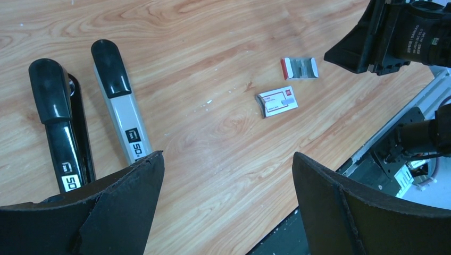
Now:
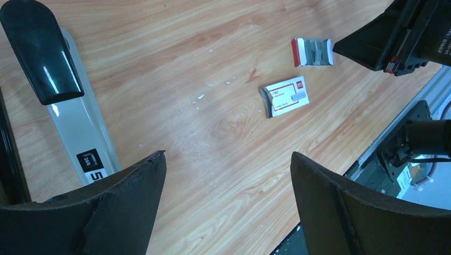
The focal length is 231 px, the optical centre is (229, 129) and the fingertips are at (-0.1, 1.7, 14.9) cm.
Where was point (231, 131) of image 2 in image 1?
[233, 127]
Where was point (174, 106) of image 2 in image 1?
[190, 108]
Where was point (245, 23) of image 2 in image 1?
[242, 49]
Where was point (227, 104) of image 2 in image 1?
[229, 107]
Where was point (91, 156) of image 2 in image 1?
[134, 132]
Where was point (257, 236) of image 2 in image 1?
[258, 214]
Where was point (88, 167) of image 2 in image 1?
[131, 140]
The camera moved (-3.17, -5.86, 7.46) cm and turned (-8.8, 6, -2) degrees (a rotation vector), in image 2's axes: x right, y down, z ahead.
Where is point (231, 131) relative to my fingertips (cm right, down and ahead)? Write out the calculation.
Match in image 1: (233, 127)
Lens distortion: small
Without the rotation = (233, 127) rotated by (8.8, -6, 2) degrees = (209, 91)
Disparity in y = 91 - 131 = -40 px
Pixels from centre = 91 - 129 = -38 px
Depth = (focal length × move down - pixels from centre × move ahead) / disparity = (231 × (-5.86) - (-38) × 7.46) / (-40) = (-1353.66 - (-283.48)) / (-40) = -1070.18 / (-40) = 26.8 cm
Right of the camera = (x - centre x) × depth / focal length = (231 - 229) × 26.8 / 231 = 0.2 cm
Down from the camera = (y - centre y) × depth / focal length = (131 - 129) × 26.8 / 231 = 0.2 cm
Offset = (right, down, depth) - fingertips = (0.2, 0.2, 26.8) - (-0.1, 1.7, 14.9) = (0.3, -1.5, 11.9) cm
Between the fingers? no
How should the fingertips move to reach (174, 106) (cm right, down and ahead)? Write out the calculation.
Match in image 1: (190, 108)
Lens distortion: small
Without the rotation = (190, 108) rotated by (8.8, -6, 2) degrees = (165, 69)
Disparity in y = 69 - 106 = -37 px
Pixels from centre = 69 - 129 = -60 px
Depth = (focal length × move down - pixels from centre × move ahead) / disparity = (231 × (-5.86) - (-60) × 7.46) / (-37) = (-1353.66 - (-447.6)) / (-37) = -906.06 / (-37) = 24.5 cm
Right of the camera = (x - centre x) × depth / focal length = (174 - 229) × 24.5 / 231 = -5.8 cm
Down from the camera = (y - centre y) × depth / focal length = (106 - 129) × 24.5 / 231 = -2.4 cm
Offset = (right, down, depth) - fingertips = (-5.8, -2.4, 24.5) - (-0.1, 1.7, 14.9) = (-5.7, -4.1, 9.6) cm
Between the fingers? no
